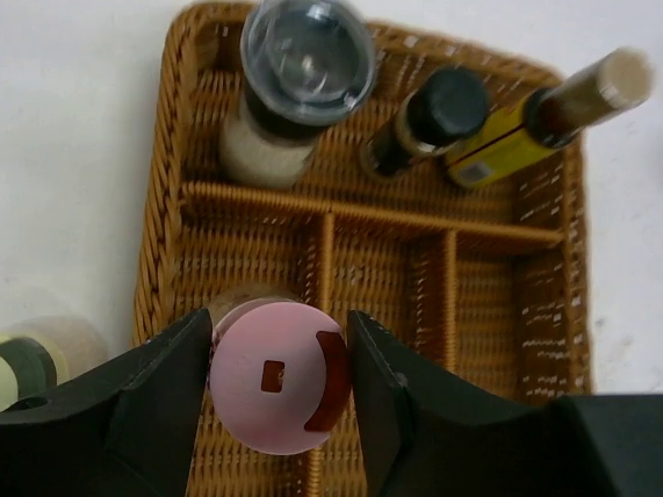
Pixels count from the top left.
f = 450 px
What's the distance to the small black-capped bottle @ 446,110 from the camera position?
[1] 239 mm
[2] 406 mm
1
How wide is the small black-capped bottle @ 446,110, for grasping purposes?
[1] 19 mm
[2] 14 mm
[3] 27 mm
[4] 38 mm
4
